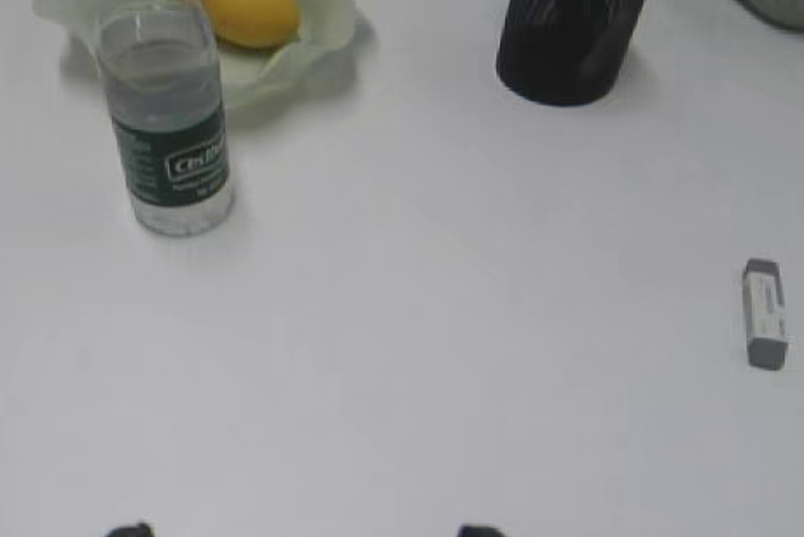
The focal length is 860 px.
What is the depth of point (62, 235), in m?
0.487
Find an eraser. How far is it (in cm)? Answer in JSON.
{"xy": [766, 334], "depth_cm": 42.7}
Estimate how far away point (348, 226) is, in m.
0.488
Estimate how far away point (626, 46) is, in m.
0.532
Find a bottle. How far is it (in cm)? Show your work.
Position in the image: (156, 48)
Opposite edges: (109, 106), (220, 94)
Size in the image = sqrt((220 - 109)^2 + (106 - 94)^2) = 112 px
Real size: about 5.5 cm
Depth = focal length * real size / size in the image = 860 * 5.5 / 112 = 42.2 cm
